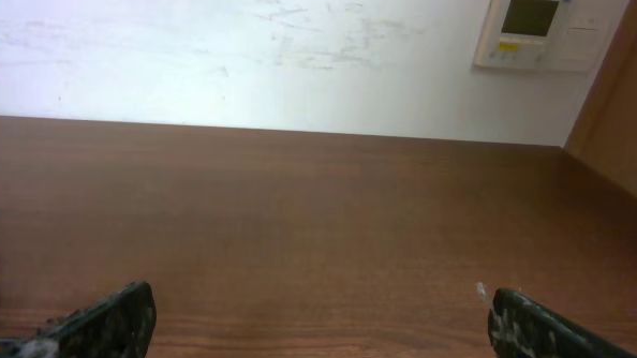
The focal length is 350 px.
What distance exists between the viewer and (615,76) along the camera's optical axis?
1.928 feet

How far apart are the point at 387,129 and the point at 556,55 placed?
1.022ft

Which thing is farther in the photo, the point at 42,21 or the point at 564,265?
the point at 42,21

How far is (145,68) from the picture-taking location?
0.555 metres

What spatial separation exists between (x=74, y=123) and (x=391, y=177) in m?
0.522

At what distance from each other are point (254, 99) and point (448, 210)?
14.13 inches

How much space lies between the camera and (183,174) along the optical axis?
46.9 cm

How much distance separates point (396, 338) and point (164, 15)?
1.747 ft

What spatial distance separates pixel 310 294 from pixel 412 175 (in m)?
0.280

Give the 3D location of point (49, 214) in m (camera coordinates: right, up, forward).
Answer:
(-0.287, -0.038, 0.374)

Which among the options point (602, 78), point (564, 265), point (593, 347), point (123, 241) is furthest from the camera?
point (602, 78)

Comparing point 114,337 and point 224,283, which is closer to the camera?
point 114,337

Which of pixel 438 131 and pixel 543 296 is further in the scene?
pixel 438 131

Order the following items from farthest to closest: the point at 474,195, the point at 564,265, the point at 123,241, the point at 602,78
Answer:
the point at 602,78 > the point at 474,195 > the point at 564,265 > the point at 123,241

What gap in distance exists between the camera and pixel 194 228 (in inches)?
14.76

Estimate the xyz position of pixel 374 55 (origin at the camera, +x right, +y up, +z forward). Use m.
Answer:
(0.093, 0.204, 0.568)

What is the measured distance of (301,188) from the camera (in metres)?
0.465

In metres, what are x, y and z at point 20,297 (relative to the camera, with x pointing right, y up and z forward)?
(-0.239, -0.095, 0.283)

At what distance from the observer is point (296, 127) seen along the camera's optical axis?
621mm

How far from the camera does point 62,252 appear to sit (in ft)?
1.077

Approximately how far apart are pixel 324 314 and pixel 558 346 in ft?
0.803

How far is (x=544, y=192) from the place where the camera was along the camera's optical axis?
0.512 metres

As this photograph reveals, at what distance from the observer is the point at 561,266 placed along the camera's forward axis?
14.65 inches
